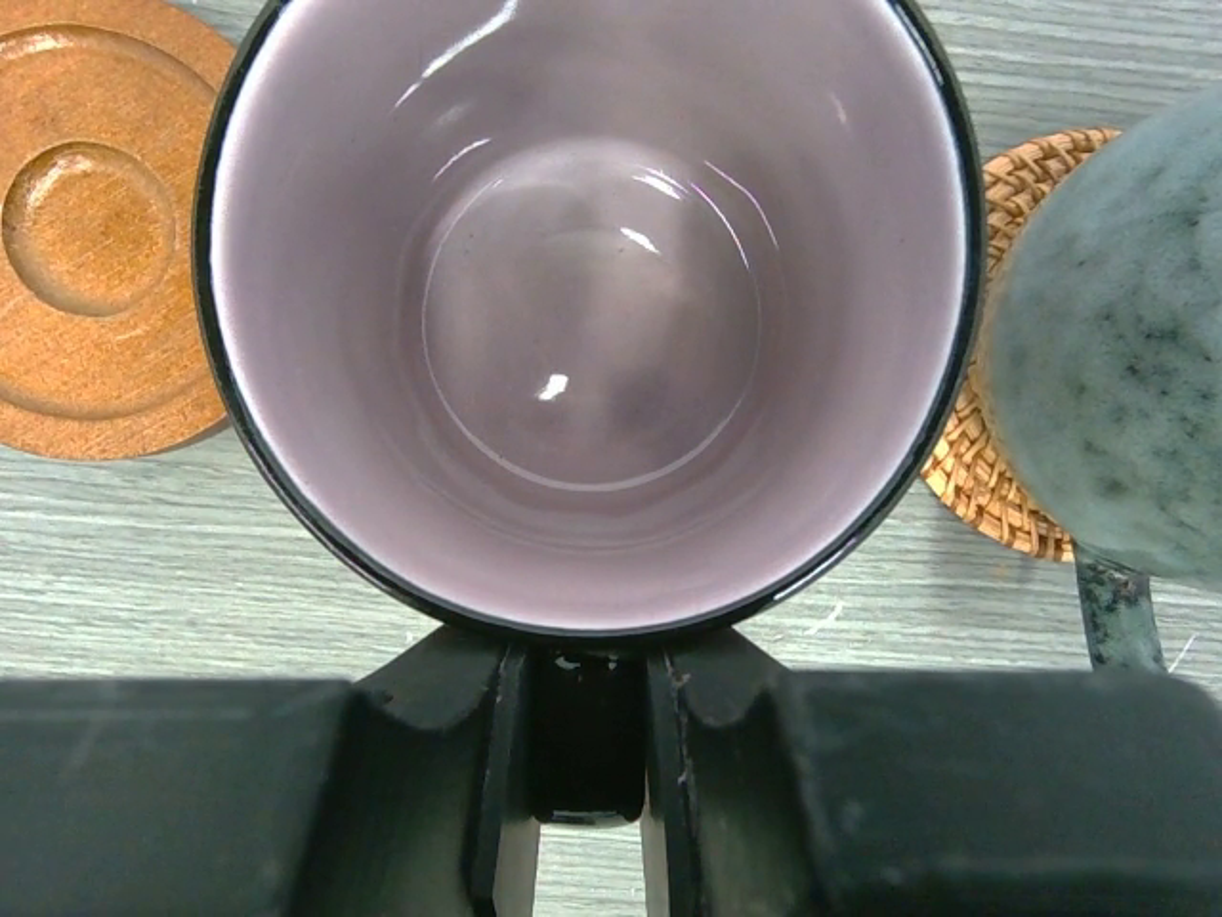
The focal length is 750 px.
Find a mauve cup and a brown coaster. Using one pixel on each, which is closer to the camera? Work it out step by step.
Mauve cup: at (587, 295), depth ≈ 13.6 cm
Brown coaster: at (107, 81), depth ≈ 17.3 cm
Depths: 13.6 < 17.3
Closer to the camera: mauve cup
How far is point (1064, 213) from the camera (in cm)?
13.8
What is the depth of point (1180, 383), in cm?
11.1
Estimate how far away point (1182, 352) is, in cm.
10.9
